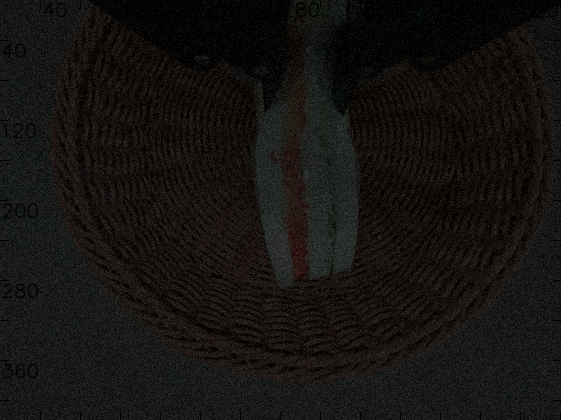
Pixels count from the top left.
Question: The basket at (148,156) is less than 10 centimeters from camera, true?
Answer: no

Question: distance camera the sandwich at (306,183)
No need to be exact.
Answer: around 16 centimeters

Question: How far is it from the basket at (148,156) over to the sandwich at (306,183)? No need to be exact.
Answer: around 13 centimeters

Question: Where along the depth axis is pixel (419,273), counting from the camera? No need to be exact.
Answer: around 21 centimeters

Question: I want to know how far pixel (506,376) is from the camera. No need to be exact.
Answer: around 23 centimeters

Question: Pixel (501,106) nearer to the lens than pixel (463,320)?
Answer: no

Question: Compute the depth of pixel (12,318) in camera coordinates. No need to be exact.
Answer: around 24 centimeters

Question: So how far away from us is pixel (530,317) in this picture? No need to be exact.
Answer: around 24 centimeters

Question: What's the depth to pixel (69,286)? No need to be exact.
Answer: around 24 centimeters

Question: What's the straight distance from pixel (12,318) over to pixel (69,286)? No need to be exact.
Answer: around 4 centimeters

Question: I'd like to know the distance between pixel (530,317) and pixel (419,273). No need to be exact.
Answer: around 10 centimeters

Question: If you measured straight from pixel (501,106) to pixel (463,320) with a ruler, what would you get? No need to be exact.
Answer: around 14 centimeters

